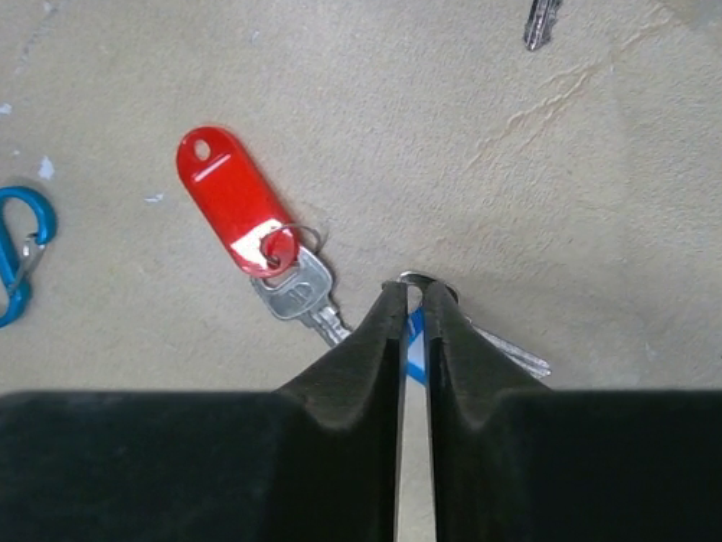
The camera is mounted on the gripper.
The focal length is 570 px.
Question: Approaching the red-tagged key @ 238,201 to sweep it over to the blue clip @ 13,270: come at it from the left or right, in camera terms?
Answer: right

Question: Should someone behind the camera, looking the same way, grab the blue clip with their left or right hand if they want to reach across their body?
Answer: right

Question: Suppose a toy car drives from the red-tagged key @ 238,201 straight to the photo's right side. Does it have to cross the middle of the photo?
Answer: yes

